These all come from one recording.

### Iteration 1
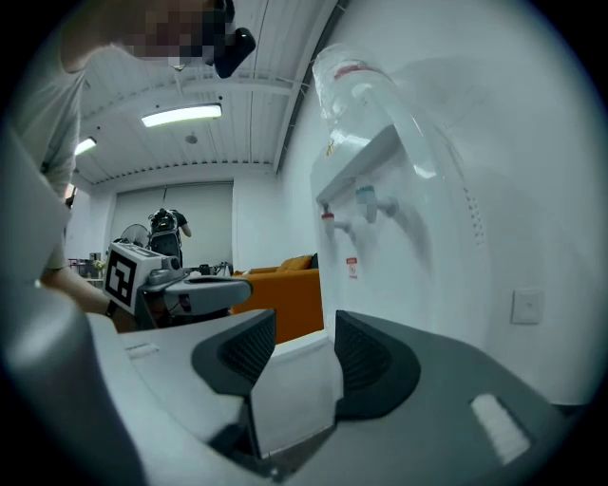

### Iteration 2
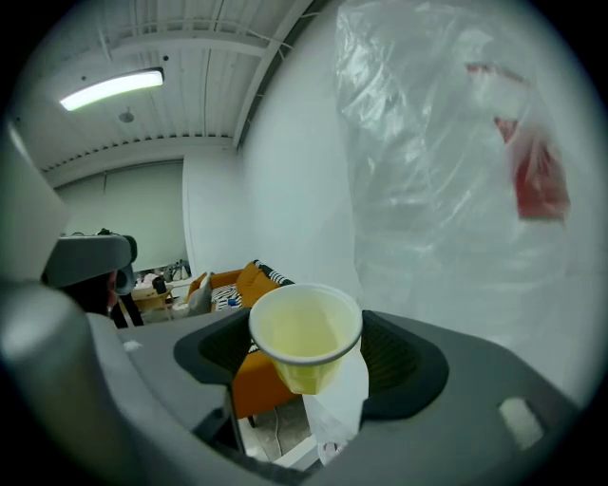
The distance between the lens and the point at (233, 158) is 2.22 metres.
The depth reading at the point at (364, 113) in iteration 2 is 0.39 metres.
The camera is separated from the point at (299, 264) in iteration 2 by 0.93 metres.
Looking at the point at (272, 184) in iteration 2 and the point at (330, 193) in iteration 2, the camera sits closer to the point at (330, 193) in iteration 2.
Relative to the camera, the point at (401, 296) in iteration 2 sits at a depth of 0.40 metres.
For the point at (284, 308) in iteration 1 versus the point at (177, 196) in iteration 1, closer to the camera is the point at (284, 308) in iteration 1.
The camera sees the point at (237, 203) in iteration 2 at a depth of 2.28 metres.
